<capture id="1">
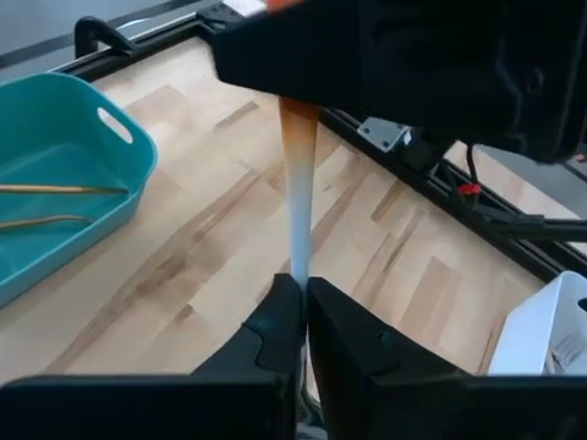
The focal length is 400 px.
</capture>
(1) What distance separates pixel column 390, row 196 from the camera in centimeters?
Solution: 52.2
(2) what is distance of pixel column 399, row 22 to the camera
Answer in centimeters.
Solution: 8.7
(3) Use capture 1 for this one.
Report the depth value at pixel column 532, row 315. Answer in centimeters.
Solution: 41.4
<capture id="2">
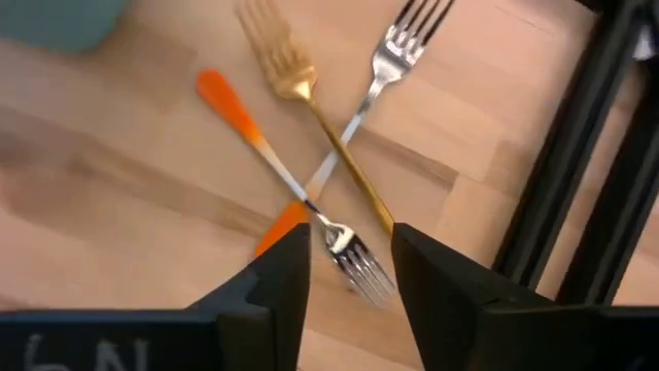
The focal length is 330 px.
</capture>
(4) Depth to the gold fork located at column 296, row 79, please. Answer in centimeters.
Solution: 20.9
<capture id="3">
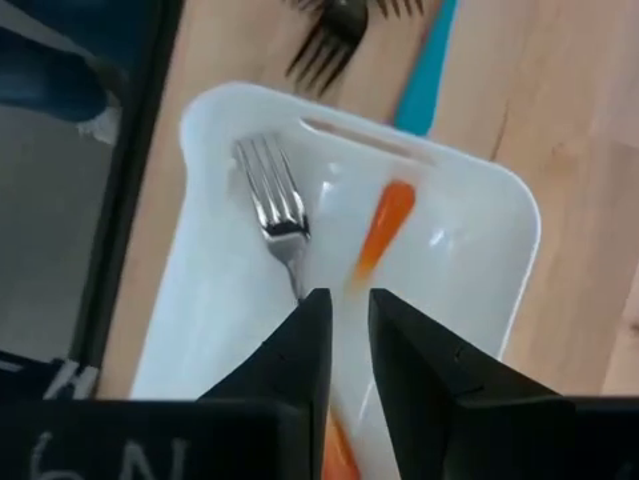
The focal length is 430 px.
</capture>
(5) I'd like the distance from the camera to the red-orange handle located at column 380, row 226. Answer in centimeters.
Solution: 23.2
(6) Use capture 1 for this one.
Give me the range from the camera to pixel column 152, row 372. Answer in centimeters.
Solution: 32.2
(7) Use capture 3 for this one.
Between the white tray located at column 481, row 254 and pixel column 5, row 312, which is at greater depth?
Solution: pixel column 5, row 312
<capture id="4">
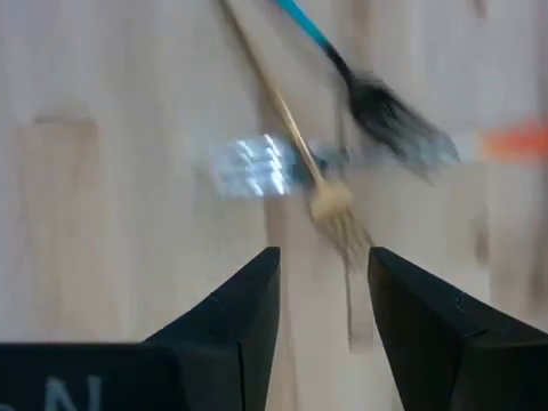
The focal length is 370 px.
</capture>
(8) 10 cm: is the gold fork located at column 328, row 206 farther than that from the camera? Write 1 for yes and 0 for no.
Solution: 1
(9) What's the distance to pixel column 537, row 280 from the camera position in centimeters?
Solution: 21.6
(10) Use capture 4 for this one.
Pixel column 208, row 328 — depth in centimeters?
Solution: 6.1
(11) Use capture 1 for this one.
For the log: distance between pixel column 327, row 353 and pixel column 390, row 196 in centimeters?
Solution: 46.1
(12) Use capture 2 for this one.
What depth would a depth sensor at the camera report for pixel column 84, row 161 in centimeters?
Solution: 19.6
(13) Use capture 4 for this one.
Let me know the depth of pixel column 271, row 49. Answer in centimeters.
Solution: 20.4
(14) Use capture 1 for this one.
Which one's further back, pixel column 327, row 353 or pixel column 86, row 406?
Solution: pixel column 327, row 353
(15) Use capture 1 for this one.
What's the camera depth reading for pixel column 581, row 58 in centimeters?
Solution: 7.7
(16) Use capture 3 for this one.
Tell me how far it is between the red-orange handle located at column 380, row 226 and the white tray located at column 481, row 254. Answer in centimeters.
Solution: 5.8
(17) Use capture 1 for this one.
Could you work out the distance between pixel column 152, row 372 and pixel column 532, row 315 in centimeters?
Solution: 37.3
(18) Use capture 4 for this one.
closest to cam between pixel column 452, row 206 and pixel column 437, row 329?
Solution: pixel column 437, row 329
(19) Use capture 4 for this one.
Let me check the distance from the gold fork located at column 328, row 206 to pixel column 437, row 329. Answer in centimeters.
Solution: 14.7
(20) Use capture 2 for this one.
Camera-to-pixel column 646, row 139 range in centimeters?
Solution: 22.6
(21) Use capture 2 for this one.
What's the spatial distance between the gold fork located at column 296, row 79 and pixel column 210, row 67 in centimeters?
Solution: 5.2
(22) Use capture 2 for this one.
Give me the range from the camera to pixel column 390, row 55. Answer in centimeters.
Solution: 21.5
